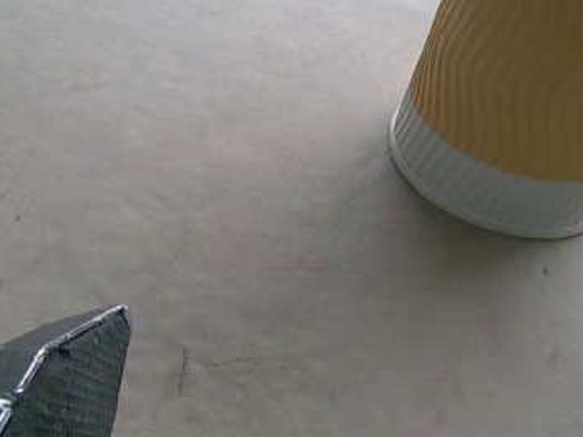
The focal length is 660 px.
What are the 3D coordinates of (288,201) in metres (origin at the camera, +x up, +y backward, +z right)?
(0.004, -0.181, -0.001)

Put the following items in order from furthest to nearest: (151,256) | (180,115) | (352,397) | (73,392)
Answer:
(180,115)
(151,256)
(352,397)
(73,392)

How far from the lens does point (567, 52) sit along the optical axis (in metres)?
0.16

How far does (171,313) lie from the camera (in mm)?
153

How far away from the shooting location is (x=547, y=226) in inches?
7.00

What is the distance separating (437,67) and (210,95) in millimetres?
72

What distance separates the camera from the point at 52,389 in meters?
0.07

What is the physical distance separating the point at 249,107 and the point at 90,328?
0.13 m

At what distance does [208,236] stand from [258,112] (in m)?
0.05

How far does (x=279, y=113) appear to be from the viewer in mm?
207

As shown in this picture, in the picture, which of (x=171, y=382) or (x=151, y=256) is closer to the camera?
(x=171, y=382)

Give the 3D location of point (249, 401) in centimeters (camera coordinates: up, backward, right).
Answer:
(-3.9, -13.9, -0.9)

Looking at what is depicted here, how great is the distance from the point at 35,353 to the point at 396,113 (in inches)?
6.02

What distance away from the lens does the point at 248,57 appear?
22.7cm

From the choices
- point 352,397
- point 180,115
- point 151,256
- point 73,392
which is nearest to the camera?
point 73,392

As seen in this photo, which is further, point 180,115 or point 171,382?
point 180,115

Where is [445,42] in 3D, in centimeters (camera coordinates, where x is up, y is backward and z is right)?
(4.8, -18.2, 4.3)

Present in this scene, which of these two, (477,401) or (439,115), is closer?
(477,401)

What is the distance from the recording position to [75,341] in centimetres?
8.3

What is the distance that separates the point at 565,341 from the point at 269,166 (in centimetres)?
9.2

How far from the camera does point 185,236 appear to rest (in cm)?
17.0

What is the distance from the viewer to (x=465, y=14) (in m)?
0.17

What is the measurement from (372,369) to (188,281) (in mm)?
49
